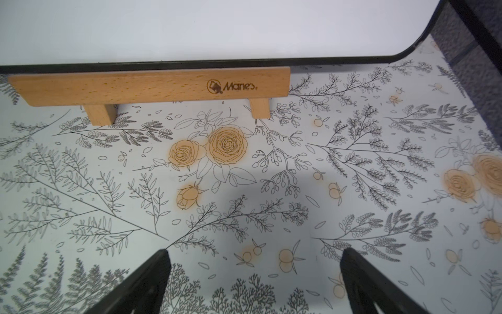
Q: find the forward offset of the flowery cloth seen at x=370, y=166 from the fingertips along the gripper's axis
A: ~8.3 centimetres.
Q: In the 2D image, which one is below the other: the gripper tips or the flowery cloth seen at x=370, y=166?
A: The gripper tips.
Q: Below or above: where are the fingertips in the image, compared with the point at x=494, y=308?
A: Above.
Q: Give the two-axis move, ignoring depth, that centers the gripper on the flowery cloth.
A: Right 10.9 centimetres, up 0.8 centimetres.
